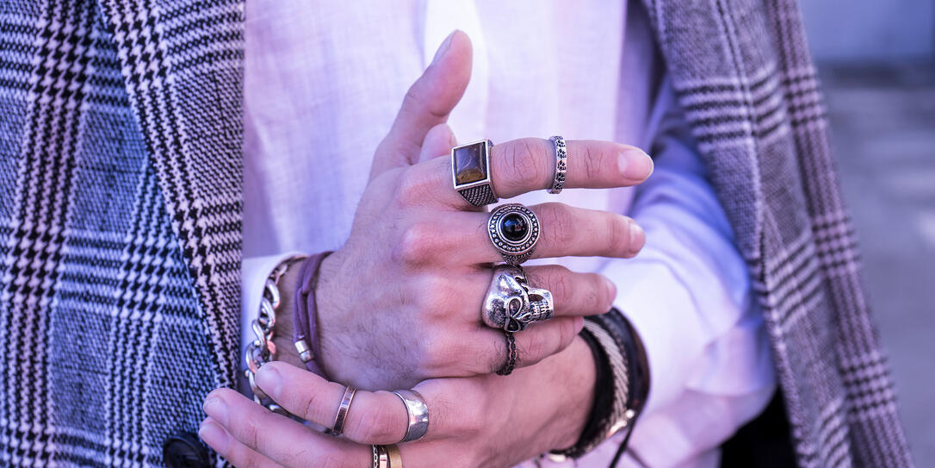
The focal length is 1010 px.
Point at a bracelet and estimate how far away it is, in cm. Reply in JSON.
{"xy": [265, 333], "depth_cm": 39.7}
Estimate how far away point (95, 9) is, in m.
0.383
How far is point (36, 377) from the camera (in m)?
0.404
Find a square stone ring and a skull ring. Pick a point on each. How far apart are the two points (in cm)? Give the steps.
Square stone ring: at (473, 172), depth ≈ 35.5 cm
Skull ring: at (514, 301), depth ≈ 36.6 cm
Gap across the image ≈ 4.8 cm
Depth gap = 36.6 − 35.5 = 1.1 cm
Total distance = √(gap across the image² + depth gap²) = √(4.8² + 1.1²) = 4.9 cm
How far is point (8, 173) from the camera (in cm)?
38.7
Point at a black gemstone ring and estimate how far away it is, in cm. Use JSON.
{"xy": [513, 232], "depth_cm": 35.9}
